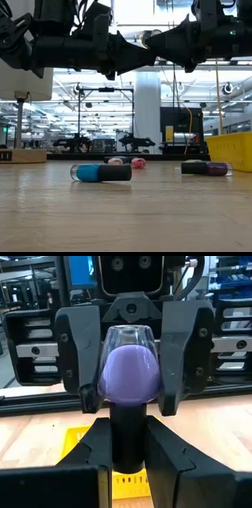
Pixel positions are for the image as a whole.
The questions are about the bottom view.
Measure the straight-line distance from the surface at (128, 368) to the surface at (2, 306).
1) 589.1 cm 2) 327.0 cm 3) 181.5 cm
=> 1
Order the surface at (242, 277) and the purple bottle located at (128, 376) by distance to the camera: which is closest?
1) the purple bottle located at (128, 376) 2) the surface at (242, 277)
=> 1
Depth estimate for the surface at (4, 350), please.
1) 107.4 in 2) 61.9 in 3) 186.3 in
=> 3
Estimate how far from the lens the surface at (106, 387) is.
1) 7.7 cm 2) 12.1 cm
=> 1
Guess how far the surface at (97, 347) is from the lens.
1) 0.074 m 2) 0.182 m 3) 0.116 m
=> 3
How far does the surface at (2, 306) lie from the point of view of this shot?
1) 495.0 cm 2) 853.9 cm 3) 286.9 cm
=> 1
